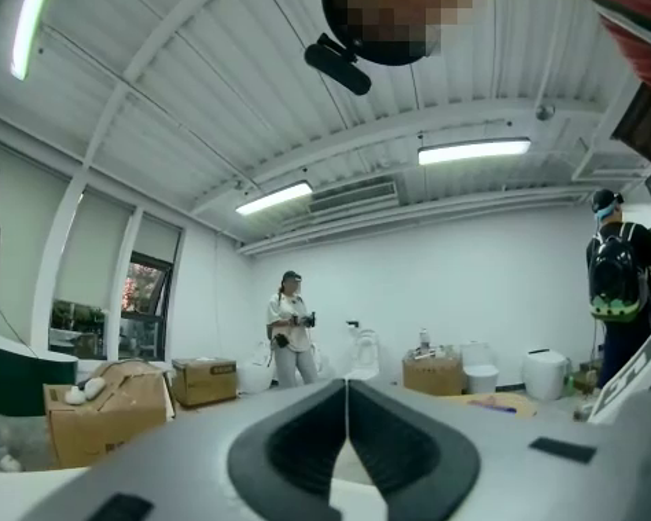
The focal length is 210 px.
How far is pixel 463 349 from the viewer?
6.679 ft

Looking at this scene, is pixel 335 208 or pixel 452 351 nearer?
pixel 452 351

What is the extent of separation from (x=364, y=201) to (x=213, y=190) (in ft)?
7.079

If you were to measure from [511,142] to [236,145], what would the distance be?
2850mm

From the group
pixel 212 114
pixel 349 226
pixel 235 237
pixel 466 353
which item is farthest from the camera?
pixel 235 237

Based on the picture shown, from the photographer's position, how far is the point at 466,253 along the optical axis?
2561mm

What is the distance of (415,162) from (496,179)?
137.3cm

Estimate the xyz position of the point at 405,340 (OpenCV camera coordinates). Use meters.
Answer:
(1.107, 1.109, 2.600)

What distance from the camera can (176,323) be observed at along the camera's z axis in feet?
8.873

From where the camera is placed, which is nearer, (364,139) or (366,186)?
(364,139)

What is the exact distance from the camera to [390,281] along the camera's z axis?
2968 mm

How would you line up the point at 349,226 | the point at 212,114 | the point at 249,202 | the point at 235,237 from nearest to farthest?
the point at 212,114 < the point at 249,202 < the point at 349,226 < the point at 235,237

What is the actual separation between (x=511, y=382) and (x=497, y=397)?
1.699m

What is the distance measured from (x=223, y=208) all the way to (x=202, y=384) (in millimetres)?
2589

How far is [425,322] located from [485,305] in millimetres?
868

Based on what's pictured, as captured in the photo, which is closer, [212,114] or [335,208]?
[212,114]

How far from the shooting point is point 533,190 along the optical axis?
1930mm

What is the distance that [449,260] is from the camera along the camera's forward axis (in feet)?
8.685

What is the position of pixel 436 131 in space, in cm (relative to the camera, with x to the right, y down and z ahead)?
(113.4, -140.9, 184.1)

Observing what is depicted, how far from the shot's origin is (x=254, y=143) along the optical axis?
2.148 m

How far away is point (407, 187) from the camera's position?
279.4cm

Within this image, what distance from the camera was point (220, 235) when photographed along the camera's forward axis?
3.747m

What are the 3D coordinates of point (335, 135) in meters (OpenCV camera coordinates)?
(0.083, -1.304, 1.998)
